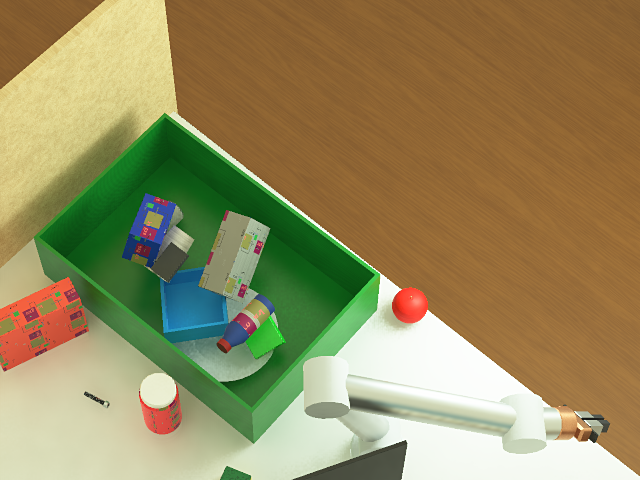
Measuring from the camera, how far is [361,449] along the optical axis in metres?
3.228

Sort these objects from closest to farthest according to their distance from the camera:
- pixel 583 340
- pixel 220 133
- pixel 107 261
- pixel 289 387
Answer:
pixel 289 387
pixel 107 261
pixel 583 340
pixel 220 133

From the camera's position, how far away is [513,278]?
4.249m

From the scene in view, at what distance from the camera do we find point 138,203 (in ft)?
11.871

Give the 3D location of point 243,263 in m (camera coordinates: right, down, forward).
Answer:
(-0.159, 0.049, 3.399)

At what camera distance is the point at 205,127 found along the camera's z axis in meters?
4.450

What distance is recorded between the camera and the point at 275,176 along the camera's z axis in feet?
14.375

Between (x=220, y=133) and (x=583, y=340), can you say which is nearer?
(x=583, y=340)

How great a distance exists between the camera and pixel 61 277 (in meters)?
3.461

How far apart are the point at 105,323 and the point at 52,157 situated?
1.213ft

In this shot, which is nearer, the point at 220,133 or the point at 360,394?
the point at 360,394

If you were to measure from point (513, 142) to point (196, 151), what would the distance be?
47.17 inches

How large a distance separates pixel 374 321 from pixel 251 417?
402 millimetres

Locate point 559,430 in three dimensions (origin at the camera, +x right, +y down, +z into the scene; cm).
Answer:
(46.0, 36.6, 314.9)

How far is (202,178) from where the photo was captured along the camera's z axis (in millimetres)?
3634

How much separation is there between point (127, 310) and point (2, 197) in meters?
0.350

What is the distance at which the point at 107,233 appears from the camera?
3.582 metres

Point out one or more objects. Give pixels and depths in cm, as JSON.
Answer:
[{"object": "box", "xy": [234, 256], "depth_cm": 336.7}, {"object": "jar", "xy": [160, 403], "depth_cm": 323.7}]
